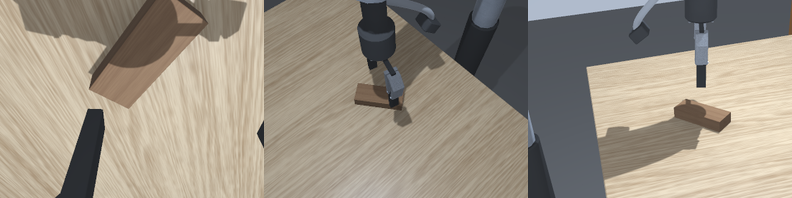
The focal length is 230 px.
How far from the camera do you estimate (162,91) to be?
0.867ft

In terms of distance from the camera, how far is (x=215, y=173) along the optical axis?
0.380 m

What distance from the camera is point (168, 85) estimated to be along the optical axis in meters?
0.258

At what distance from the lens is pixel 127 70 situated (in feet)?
0.698

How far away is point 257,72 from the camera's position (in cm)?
24.6

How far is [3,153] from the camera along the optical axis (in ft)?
1.121

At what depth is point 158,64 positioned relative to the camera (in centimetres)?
20.8
